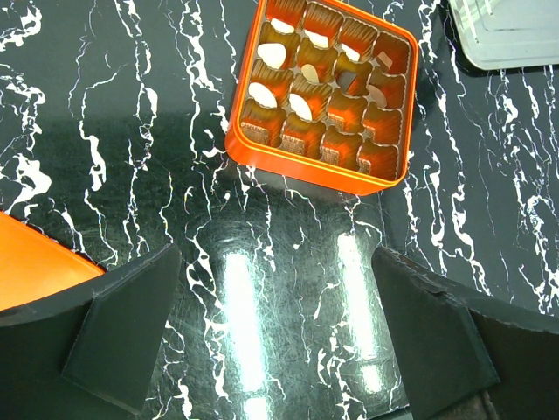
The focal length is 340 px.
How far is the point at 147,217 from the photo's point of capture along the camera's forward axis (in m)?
0.323

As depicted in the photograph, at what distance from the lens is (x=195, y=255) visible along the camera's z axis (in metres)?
0.332

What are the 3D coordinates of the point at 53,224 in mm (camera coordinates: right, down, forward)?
(-201, 10, 298)

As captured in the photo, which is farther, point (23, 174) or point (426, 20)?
point (426, 20)

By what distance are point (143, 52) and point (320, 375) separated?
379 millimetres

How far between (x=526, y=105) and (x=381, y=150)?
0.309 metres

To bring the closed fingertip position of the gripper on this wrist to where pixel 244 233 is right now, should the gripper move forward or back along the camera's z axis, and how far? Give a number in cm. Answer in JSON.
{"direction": "forward", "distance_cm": 20.1}

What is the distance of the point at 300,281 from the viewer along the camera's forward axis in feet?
1.186

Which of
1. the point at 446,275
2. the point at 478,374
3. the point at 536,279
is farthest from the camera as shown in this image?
the point at 536,279

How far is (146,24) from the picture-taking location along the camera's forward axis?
34.8 cm

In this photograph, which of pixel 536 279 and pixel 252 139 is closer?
pixel 252 139

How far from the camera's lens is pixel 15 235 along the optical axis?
0.280m

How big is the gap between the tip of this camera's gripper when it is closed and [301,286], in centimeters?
22.1

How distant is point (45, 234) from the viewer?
0.296 m

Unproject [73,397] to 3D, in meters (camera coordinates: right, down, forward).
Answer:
(-0.045, 0.040, 0.073)

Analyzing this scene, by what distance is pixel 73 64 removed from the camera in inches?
12.65

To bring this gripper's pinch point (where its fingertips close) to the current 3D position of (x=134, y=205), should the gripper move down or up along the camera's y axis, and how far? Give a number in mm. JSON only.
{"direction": "up", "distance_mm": 27}

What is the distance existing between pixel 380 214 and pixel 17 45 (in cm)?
40.2

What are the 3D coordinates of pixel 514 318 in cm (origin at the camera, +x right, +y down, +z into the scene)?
(5.1, 2.3, 7.4)

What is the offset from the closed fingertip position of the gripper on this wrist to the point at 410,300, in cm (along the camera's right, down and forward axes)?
(4.5, 1.0, -3.6)

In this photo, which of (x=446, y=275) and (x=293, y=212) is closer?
(x=293, y=212)

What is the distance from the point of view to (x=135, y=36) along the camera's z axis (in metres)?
0.343

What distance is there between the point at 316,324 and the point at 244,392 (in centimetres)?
9.8

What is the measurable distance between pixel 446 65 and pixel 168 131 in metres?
0.388

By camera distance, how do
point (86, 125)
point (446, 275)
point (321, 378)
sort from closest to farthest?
1. point (86, 125)
2. point (321, 378)
3. point (446, 275)

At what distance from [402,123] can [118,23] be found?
1.022 ft

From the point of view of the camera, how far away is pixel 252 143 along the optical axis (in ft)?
1.002
